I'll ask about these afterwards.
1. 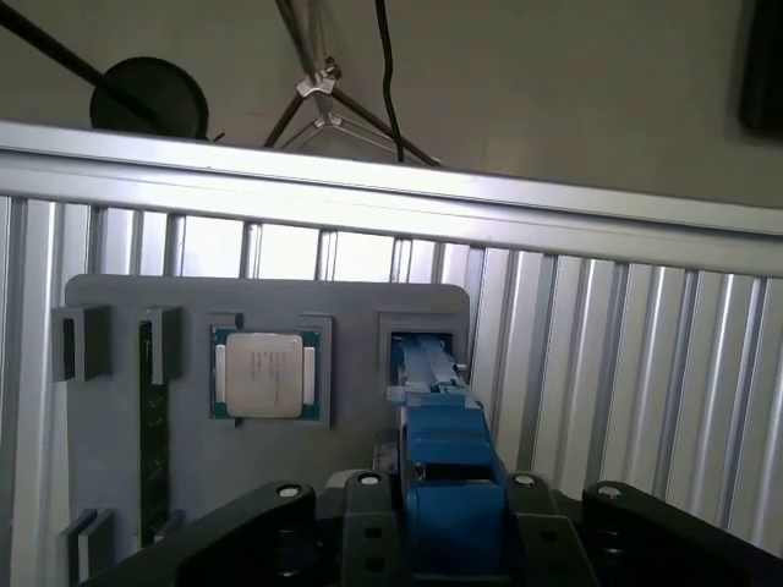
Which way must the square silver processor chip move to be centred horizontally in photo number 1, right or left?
right
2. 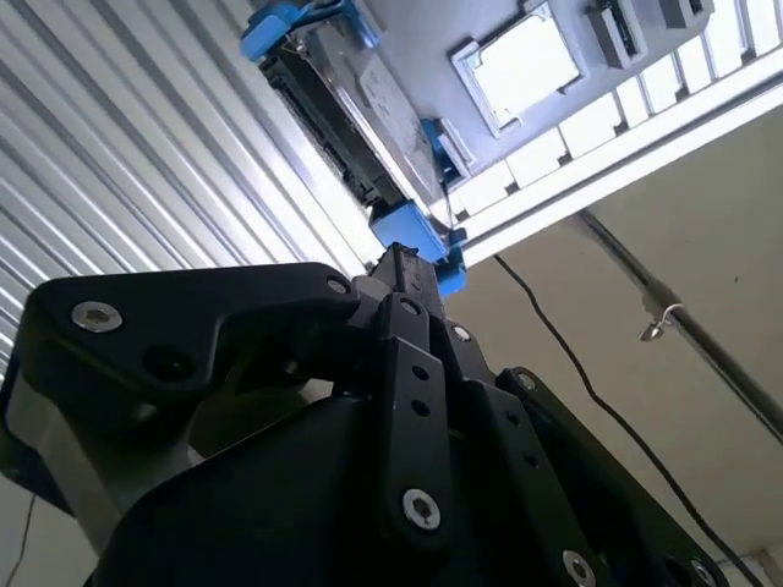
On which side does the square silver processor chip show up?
right
